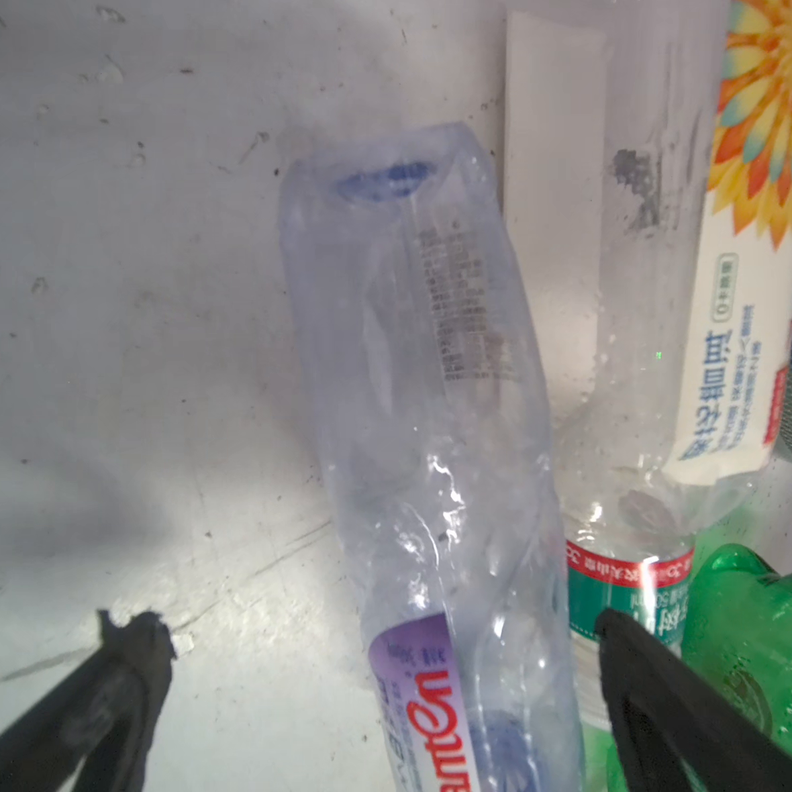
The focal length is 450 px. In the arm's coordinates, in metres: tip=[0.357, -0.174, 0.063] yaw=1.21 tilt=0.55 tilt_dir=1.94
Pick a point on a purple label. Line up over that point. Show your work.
Purple label: pixel (414, 664)
Going straight down, the gripper lands at: (380, 624)
Gap right in the image ~ 0.007 m
Gap up in the image ~ -0.008 m
Image right, in the arm's axes = (cos(yaw), sin(yaw)) = (cos(1.21), sin(1.21)) = (0.353, 0.936)
Image up, in the arm's axes = (-sin(yaw), cos(yaw)) = (-0.936, 0.353)
Move = gap right * image right + gap up * image up = 0.007 * (0.353, 0.936) + (-0.008) * (-0.936, 0.353) = (0.010, 0.004) m
Goal = tip + move = (0.357, -0.174) + (0.010, 0.004) = (0.367, -0.170) m
Length of the move = sqrt(0.010**2 + 0.004**2) = 0.011 m
Lined up before the move (within 0.02 m)? 0.011 < 0.02, so yes
